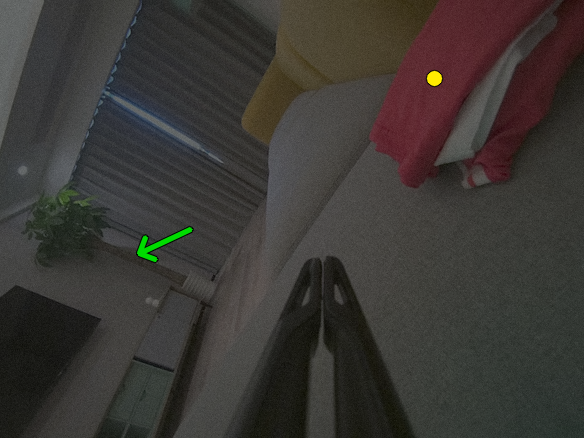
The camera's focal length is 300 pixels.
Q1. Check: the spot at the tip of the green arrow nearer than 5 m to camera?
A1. yes

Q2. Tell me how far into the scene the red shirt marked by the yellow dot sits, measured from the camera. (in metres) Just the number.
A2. 0.22

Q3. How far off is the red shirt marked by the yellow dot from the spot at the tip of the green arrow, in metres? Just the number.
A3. 4.02

